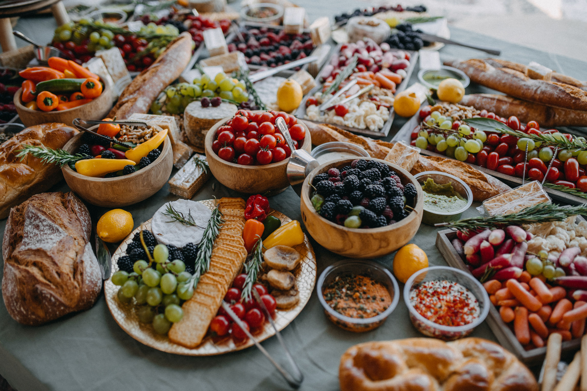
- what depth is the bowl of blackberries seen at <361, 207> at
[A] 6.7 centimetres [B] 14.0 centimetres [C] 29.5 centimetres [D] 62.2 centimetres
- [D] 62.2 centimetres
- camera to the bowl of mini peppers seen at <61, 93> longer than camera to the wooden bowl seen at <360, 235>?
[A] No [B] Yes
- [B] Yes
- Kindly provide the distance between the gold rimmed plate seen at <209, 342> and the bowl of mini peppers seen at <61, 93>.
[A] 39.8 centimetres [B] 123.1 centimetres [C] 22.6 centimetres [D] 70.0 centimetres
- [D] 70.0 centimetres
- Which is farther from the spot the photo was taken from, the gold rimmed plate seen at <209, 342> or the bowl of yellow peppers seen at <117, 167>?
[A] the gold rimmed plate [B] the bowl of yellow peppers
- [B] the bowl of yellow peppers
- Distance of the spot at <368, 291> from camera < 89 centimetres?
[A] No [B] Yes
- [B] Yes
